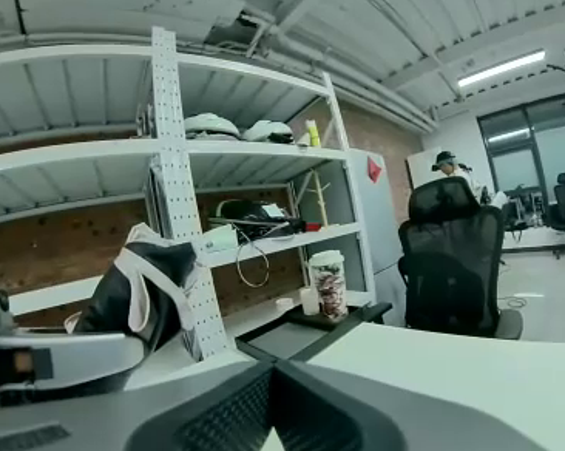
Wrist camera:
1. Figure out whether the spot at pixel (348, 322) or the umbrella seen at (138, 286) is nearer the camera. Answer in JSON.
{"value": "umbrella seen at (138, 286)"}
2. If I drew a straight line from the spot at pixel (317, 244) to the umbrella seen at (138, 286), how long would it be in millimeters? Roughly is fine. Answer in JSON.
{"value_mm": 1633}
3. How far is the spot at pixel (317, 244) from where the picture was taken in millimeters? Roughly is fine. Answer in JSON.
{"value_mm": 1736}
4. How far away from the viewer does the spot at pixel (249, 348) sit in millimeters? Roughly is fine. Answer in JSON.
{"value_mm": 528}
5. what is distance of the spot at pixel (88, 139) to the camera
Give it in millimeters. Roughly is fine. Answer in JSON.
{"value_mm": 1095}
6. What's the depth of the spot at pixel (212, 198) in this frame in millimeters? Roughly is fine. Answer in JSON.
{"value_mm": 1528}
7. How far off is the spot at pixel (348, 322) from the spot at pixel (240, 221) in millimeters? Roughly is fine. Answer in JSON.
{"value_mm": 660}
